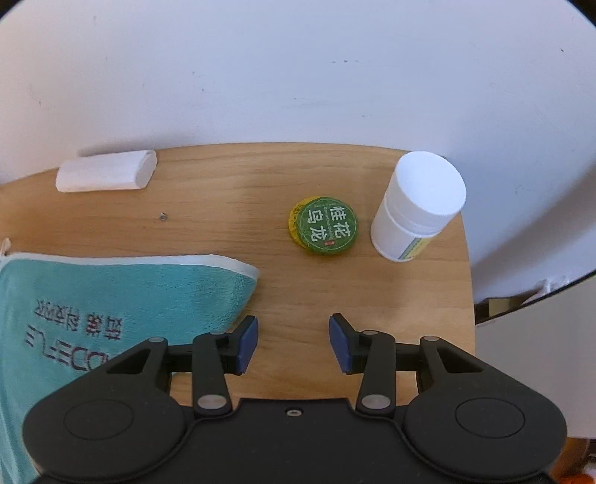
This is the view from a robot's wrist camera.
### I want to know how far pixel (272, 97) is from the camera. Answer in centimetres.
16.9 centimetres

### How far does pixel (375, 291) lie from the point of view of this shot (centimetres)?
16.6 centimetres

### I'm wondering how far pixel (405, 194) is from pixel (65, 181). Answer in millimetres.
299 millimetres

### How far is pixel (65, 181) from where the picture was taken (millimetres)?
201 millimetres

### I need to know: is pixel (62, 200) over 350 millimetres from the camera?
nope

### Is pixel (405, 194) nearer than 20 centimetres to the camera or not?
yep

